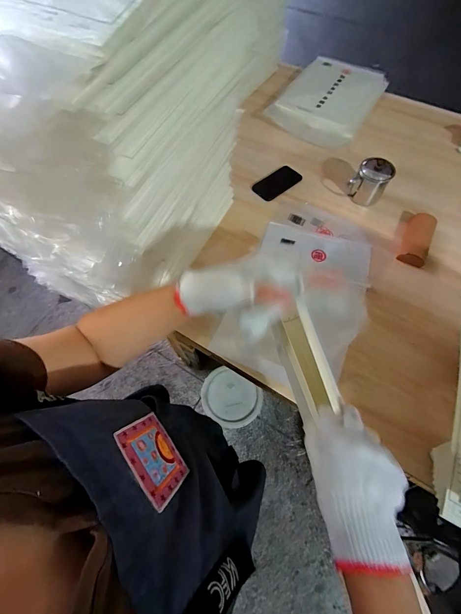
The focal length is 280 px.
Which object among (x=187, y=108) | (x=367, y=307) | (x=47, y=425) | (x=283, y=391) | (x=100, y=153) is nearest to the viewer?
(x=47, y=425)

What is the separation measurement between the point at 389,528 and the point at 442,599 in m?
1.346

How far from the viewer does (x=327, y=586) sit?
41.08 inches

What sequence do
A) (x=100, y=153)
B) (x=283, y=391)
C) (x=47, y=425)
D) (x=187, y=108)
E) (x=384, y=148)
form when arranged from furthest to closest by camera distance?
(x=384, y=148) → (x=283, y=391) → (x=187, y=108) → (x=100, y=153) → (x=47, y=425)

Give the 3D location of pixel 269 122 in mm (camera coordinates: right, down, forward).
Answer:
(131, -621, 929)

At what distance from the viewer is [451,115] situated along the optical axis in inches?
35.90

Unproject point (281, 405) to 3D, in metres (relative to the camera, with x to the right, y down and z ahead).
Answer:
(0.245, 0.474, 1.331)

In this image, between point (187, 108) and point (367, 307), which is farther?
point (367, 307)

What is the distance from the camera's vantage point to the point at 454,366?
1.902 feet

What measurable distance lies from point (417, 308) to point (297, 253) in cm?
30.8

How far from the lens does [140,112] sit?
10.75 inches

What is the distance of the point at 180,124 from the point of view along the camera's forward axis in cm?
35.7

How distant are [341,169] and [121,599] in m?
0.998

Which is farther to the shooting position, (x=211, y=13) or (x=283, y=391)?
(x=283, y=391)

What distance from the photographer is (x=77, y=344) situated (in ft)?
1.144

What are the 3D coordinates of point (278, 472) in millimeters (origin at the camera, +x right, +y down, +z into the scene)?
(213, 730, 1218)

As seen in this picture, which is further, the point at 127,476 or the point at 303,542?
the point at 303,542

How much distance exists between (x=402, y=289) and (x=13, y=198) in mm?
745

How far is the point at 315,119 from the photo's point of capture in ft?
3.031

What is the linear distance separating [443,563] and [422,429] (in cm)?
87.0

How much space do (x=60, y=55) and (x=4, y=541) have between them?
312 mm

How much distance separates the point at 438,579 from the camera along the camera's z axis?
1081 mm

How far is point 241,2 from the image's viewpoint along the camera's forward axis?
347 mm
